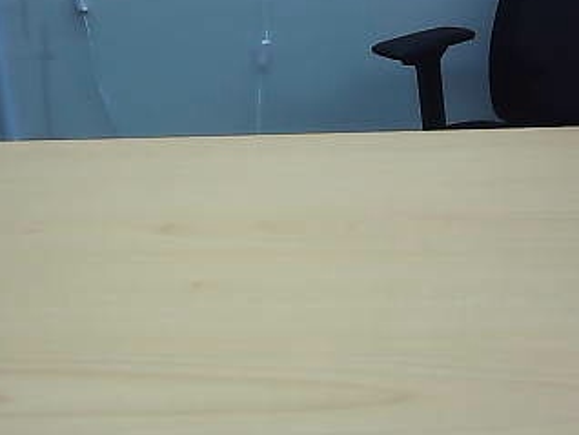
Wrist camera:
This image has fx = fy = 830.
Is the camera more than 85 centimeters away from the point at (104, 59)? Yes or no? yes
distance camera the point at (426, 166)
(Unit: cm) About 65.2 centimeters.
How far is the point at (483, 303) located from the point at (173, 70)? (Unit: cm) Around 149.5 centimeters.
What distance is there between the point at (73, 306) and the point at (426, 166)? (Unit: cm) 31.0 centimeters or so.
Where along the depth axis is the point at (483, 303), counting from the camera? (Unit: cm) I'd estimate 46.4 centimeters.
